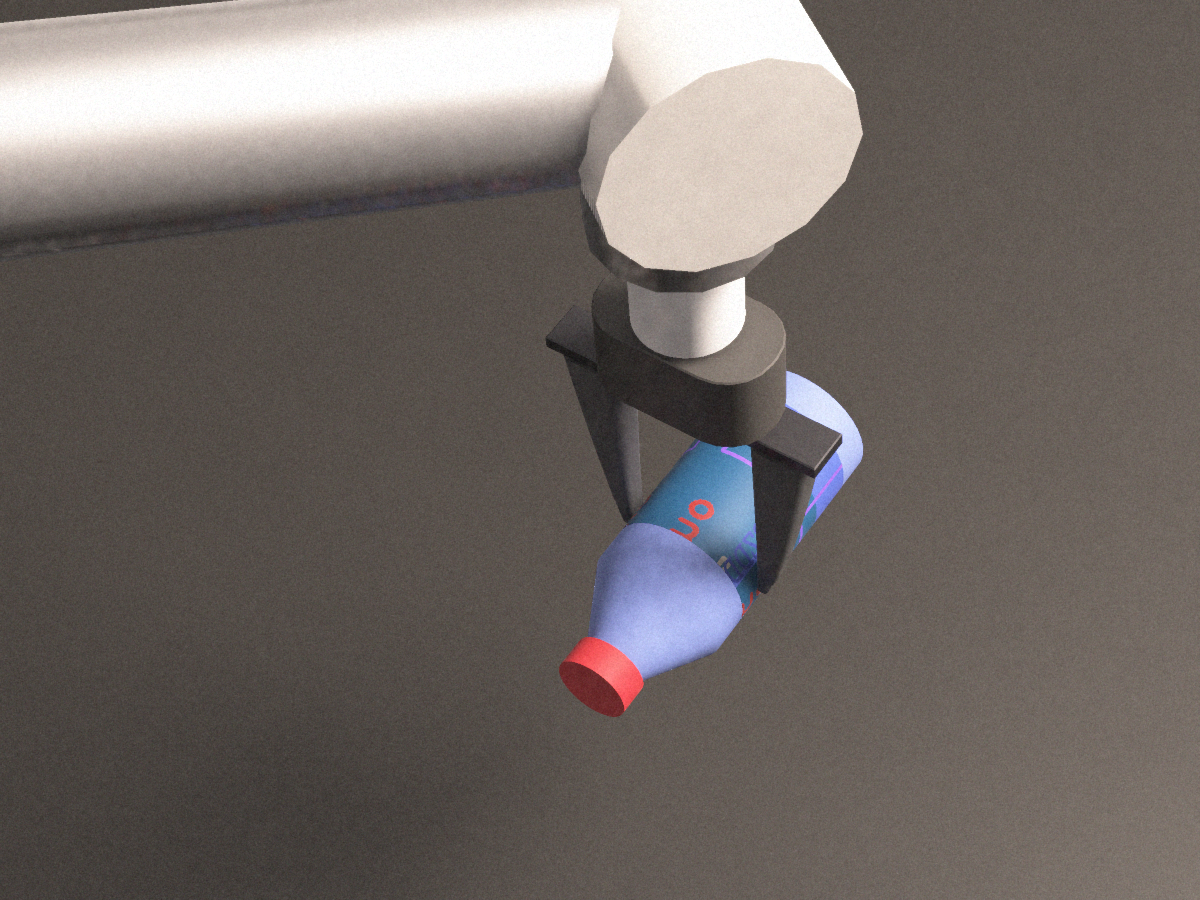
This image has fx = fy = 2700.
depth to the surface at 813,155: 82.9 cm
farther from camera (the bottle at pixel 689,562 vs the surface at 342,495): The surface at 342,495
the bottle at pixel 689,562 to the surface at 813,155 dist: 23.6 cm
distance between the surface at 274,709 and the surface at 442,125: 54.5 cm
